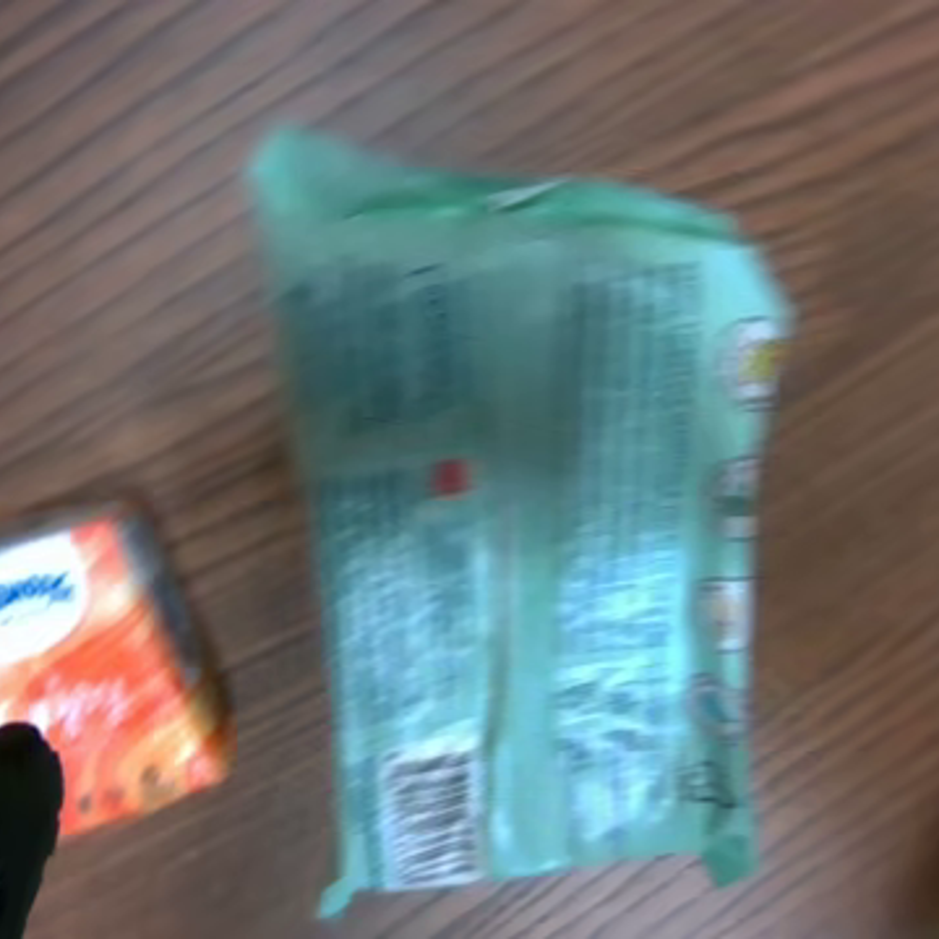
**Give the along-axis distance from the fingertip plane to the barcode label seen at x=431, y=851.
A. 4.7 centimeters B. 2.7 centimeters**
B

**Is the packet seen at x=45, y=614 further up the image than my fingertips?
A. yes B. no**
A

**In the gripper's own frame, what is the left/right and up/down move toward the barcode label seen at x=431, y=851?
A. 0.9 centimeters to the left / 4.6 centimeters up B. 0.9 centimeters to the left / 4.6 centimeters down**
B

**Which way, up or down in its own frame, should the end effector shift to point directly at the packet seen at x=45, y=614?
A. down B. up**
A

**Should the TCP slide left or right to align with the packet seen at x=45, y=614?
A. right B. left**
B

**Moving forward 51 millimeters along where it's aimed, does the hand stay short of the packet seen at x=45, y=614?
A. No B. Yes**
B

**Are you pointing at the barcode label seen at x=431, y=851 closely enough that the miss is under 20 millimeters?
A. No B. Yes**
A

